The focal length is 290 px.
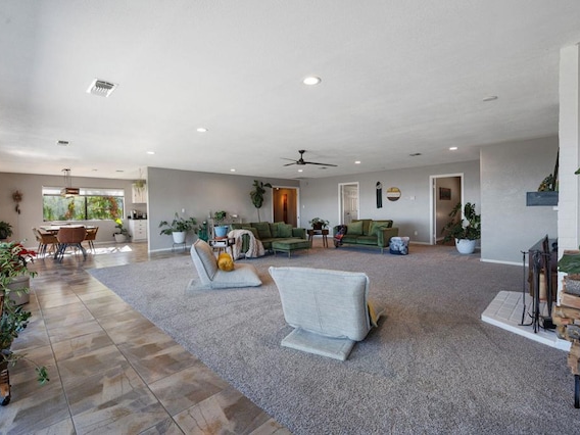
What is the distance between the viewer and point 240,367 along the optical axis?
2249mm

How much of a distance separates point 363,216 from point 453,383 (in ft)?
28.5

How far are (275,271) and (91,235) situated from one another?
7.75 metres

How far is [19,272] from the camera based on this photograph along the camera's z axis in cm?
214

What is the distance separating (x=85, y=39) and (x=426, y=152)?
6.77 meters

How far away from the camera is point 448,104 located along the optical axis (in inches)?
148

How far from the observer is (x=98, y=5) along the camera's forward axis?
176 centimetres

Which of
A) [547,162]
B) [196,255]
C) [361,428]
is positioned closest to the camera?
[361,428]

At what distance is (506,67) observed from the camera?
2826 millimetres

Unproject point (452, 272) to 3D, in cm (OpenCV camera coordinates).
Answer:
(297, 100, 543)

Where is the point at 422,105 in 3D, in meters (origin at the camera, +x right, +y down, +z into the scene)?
(1.68, -1.43, 3.79)

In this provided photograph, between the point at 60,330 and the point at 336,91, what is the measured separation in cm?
392

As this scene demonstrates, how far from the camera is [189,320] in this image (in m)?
3.19

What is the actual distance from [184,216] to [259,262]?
393 cm

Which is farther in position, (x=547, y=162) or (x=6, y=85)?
(x=547, y=162)

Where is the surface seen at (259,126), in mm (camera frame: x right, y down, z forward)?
(-482, -1433, 4535)

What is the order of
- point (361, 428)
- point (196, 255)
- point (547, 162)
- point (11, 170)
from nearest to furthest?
point (361, 428)
point (196, 255)
point (547, 162)
point (11, 170)

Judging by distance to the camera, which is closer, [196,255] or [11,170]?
[196,255]

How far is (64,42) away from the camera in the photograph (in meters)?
2.14

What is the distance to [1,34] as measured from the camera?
6.57 ft

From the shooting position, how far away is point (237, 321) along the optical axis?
3.15 m

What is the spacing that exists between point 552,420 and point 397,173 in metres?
8.60

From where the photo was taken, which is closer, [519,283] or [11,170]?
[519,283]
